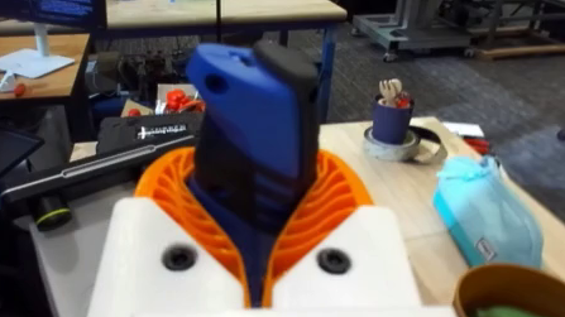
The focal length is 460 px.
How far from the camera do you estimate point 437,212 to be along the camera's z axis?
2.583 feet

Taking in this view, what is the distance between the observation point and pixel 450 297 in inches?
24.68

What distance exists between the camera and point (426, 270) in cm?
66.7

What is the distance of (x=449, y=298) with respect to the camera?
0.625 m
